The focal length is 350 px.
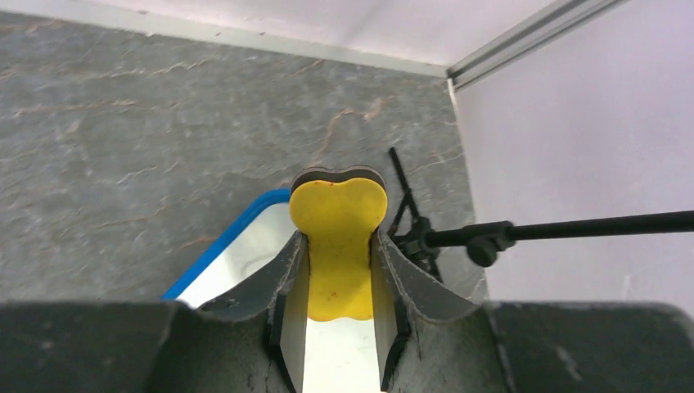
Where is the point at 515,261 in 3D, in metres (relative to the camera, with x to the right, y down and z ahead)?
(0.229, 0.086, 0.473)

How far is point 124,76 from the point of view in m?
0.284

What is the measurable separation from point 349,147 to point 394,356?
32.1cm

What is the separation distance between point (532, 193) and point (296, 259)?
42.2cm

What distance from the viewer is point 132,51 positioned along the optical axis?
28.9cm

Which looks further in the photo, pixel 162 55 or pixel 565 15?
pixel 565 15

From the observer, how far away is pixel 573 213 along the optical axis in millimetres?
405

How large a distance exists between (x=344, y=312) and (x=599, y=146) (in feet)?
1.223

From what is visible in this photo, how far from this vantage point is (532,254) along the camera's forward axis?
0.451m

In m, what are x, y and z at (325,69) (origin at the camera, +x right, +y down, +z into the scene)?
(-0.022, -0.140, 0.384)

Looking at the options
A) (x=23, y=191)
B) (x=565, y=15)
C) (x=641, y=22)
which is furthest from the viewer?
(x=565, y=15)

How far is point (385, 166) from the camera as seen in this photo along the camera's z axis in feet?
1.324

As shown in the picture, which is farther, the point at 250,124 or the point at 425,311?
the point at 250,124

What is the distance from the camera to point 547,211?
0.431 m

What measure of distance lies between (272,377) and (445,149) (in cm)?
43.0

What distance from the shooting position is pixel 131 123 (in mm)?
280

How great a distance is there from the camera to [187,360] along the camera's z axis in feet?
0.116

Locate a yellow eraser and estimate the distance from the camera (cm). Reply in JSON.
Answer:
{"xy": [338, 237], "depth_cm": 13.5}
